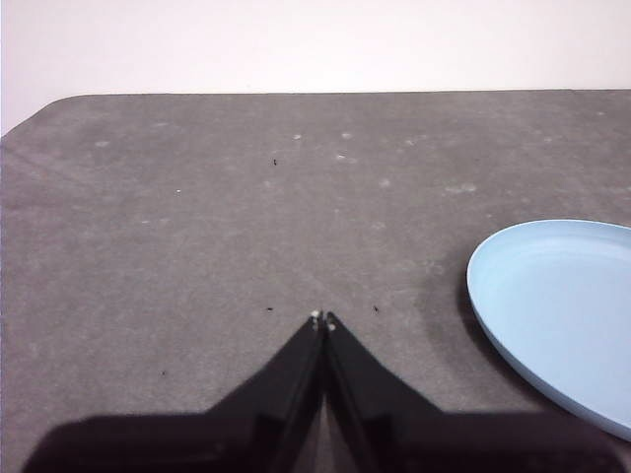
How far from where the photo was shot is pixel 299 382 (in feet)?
0.29

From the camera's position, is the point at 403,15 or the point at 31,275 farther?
the point at 403,15

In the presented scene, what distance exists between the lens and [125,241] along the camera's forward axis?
0.37m

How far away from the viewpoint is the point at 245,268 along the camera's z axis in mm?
340

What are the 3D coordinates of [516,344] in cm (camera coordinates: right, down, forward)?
(11.8, 6.6, 27.4)

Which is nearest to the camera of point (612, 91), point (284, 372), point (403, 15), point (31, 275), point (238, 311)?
point (284, 372)

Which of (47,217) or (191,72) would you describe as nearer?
(47,217)

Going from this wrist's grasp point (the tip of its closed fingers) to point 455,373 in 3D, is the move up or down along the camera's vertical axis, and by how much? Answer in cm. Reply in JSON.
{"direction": "down", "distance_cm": 5.3}

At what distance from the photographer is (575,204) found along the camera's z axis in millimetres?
436

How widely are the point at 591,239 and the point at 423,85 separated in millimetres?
469

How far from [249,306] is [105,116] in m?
0.46

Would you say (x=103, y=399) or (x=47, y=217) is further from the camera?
(x=47, y=217)

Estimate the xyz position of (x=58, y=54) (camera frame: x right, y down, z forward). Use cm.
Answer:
(-39.8, -27.5, 67.7)

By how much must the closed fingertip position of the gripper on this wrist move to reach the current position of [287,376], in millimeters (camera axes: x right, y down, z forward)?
(-7, 2, -41)

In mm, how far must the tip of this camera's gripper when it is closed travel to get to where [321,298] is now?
181

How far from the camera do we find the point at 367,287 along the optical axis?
324 millimetres

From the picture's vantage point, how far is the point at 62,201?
42.1 centimetres

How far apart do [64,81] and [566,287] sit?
2.428ft

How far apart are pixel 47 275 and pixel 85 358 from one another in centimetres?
9.8

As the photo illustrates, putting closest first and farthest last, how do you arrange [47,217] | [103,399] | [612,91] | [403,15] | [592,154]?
[103,399] → [47,217] → [592,154] → [403,15] → [612,91]

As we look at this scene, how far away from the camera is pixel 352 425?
0.270 ft

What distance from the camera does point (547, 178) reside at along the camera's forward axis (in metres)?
0.48

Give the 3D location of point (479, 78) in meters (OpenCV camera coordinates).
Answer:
(0.260, -0.264, 0.747)

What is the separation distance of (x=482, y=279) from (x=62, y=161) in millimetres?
453

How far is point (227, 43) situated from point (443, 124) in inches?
13.75

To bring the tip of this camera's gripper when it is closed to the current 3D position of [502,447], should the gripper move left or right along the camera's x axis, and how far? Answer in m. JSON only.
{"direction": "right", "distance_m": 0.021}

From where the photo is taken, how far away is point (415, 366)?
26.5 cm
